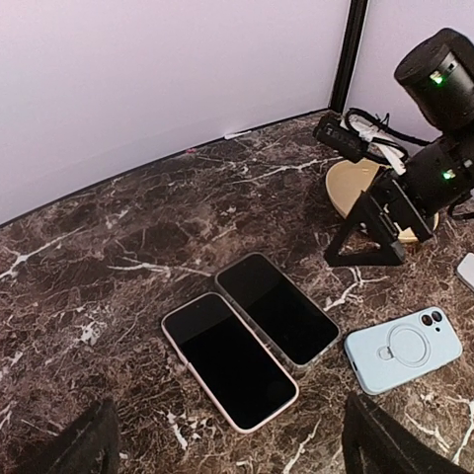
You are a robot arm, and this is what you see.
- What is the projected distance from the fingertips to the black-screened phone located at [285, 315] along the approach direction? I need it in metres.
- 0.236 m ahead.
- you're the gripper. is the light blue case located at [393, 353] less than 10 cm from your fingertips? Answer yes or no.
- No
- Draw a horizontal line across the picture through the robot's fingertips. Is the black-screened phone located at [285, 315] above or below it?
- In the picture, the black-screened phone located at [285, 315] is above the robot's fingertips.
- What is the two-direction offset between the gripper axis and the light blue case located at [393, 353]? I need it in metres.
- The in-plane displacement from the gripper axis to the light blue case located at [393, 353] amounts to 0.183 m to the right and 0.161 m down.
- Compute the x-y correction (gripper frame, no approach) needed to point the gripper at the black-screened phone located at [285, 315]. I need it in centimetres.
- To center the black-screened phone located at [285, 315] on the tool axis, the gripper moves 6.4 cm to the right and 13.8 cm down.
